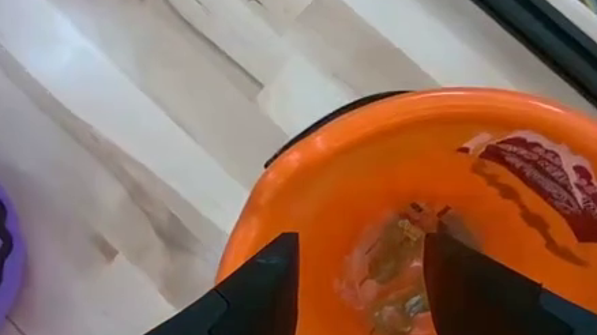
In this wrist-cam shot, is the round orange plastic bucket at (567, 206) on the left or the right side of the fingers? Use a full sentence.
Relative to the end effector, the round orange plastic bucket at (567, 206) falls on the right.
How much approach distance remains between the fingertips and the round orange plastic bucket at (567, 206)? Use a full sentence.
The along-axis distance from the fingertips to the round orange plastic bucket at (567, 206) works out to 0.070 meters.
